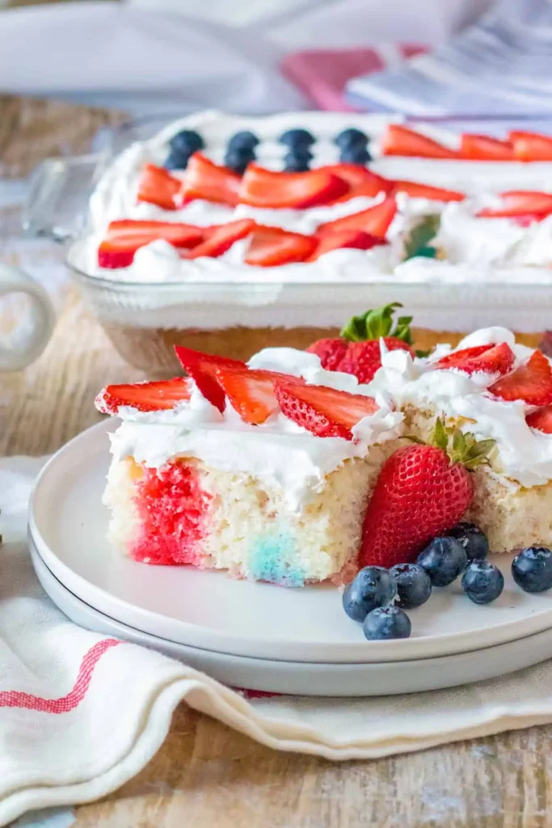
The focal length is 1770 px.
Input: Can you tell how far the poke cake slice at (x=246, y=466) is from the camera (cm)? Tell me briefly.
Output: The camera is 49.2 centimeters from the poke cake slice at (x=246, y=466).
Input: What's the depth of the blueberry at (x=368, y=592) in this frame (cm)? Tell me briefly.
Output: Maybe 46.8 centimeters.
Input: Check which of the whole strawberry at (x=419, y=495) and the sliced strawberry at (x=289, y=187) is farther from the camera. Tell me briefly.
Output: The sliced strawberry is further.
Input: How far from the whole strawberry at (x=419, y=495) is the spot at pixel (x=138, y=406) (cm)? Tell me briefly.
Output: ~8.7 centimeters
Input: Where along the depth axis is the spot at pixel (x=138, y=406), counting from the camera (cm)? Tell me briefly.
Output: The spot at pixel (x=138, y=406) sits about 51.6 centimeters away.
